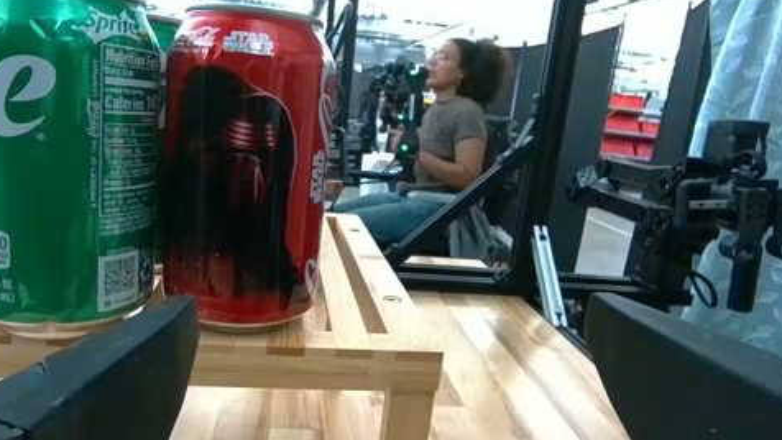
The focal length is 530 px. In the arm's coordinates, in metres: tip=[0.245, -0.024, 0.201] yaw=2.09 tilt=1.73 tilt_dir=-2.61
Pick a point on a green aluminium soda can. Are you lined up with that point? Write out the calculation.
Green aluminium soda can: at (58, 51)
Going straight down, the gripper lands: below the image
Gap right in the image ≈ -0.106 m
Gap up in the image ≈ 0.068 m
Image right, in the arm's axes = (cos(yaw), sin(yaw)) = (cos(2.09), sin(2.09)) = (-0.496, 0.868)
Image up, in the arm's axes = (-sin(yaw), cos(yaw)) = (-0.868, -0.496)
Move = gap right · image right + gap up · image up = -0.106 · (-0.496, 0.868) + 0.068 · (-0.868, -0.496) = (-0.006, -0.126) m
Target = tip + move = (0.245, -0.024) + (-0.006, -0.126) = (0.239, -0.150) m
Length of the move = √((-0.006)² + (-0.126)²) = 0.126 m
Lined up (within 0.02 m)? 0.126 ≥ 0.02, so no
